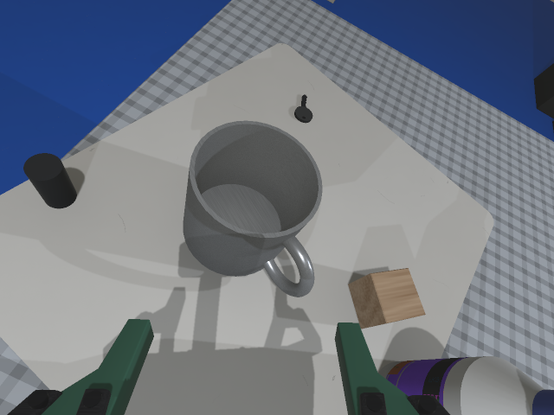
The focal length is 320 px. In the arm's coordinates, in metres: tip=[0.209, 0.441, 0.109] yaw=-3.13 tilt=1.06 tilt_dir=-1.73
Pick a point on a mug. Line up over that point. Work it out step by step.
Mug: at (251, 198)
Going straight down, the gripper lands at: (205, 352)
Offset right in the picture ≈ 0.028 m
Offset up in the picture ≈ 0.133 m
Picture right, in the arm's axes = (cos(yaw), sin(yaw)) = (cos(-3.13), sin(-3.13)) = (-1.000, -0.012)
Picture up, in the arm's axes = (-sin(yaw), cos(yaw)) = (0.012, -1.000)
Move = offset right * picture right + offset up * picture up = 0.028 * (-1.000, -0.012) + 0.133 * (0.012, -1.000) = (-0.026, -0.133) m
New position = tip + move = (0.209, 0.441) + (-0.026, -0.133) = (0.183, 0.308) m
Distance to move = sqrt((-0.026)^2 + (-0.133)^2) = 0.136 m
Lined up to begin with (within 0.02 m)? 0.136 >= 0.02, so no
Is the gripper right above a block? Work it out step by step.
Block: at (385, 297)
Going straight down, the gripper lands at: (205, 352)
Offset right in the picture ≈ 0.133 m
Offset up in the picture ≈ 0.041 m
Picture right, in the arm's axes = (cos(yaw), sin(yaw)) = (cos(-3.13), sin(-3.13)) = (-1.000, -0.012)
Picture up, in the arm's axes = (-sin(yaw), cos(yaw)) = (0.012, -1.000)
Move = offset right * picture right + offset up * picture up = 0.133 * (-1.000, -0.012) + 0.041 * (0.012, -1.000) = (-0.133, -0.043) m
New position = tip + move = (0.209, 0.441) + (-0.133, -0.043) = (0.076, 0.398) m
Distance to move = sqrt((-0.133)^2 + (-0.043)^2) = 0.140 m
Lined up (within 0.02 m)? 0.140 >= 0.02, so no
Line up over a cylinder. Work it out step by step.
Cylinder: at (50, 180)
Going straight down, the gripper lands at: (205, 352)
Offset right in the picture ≈ -0.119 m
Offset up in the picture ≈ 0.101 m
Picture right, in the arm's axes = (cos(yaw), sin(yaw)) = (cos(-3.13), sin(-3.13)) = (-1.000, -0.012)
Picture up, in the arm's axes = (-sin(yaw), cos(yaw)) = (0.012, -1.000)
Move = offset right * picture right + offset up * picture up = -0.119 * (-1.000, -0.012) + 0.101 * (0.012, -1.000) = (0.120, -0.100) m
New position = tip + move = (0.209, 0.441) + (0.120, -0.100) = (0.329, 0.341) m
Distance to move = sqrt(0.120^2 + (-0.100)^2) = 0.156 m
Lined up to begin with (within 0.02 m)? 0.156 >= 0.02, so no
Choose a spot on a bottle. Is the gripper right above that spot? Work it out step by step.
Bottle: at (472, 386)
Going straight down, the gripper lands at: (205, 352)
Offset right in the picture ≈ 0.142 m
Offset up in the picture ≈ -0.019 m
Picture right, in the arm's axes = (cos(yaw), sin(yaw)) = (cos(-3.13), sin(-3.13)) = (-1.000, -0.012)
Picture up, in the arm's axes = (-sin(yaw), cos(yaw)) = (0.012, -1.000)
Move = offset right * picture right + offset up * picture up = 0.142 * (-1.000, -0.012) + (-0.019) * (0.012, -1.000) = (-0.142, 0.017) m
New position = tip + move = (0.209, 0.441) + (-0.142, 0.017) = (0.067, 0.458) m
Distance to move = sqrt((-0.142)^2 + 0.017^2) = 0.143 m
Lined up (within 0.02 m)? 0.143 >= 0.02, so no
